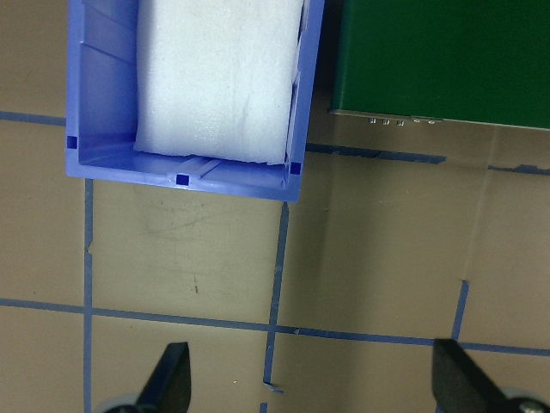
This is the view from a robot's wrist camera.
**Question:** Do the fingers need to come up or go down in the wrist cam's view to aim at the white foam sheet at (216, 59)?
**Answer:** up

**Question:** What's the range from the camera to the white foam sheet at (216, 59)?
**Answer:** approx. 419 mm

**Question:** How far must you still advance to be level with the blue plastic bin at (101, 79)?
**Answer:** approx. 213 mm

**Question:** To get the tool pointing straight at the blue plastic bin at (101, 79), which way do I go and by how much?
**Answer:** left by 170 mm / up by 151 mm

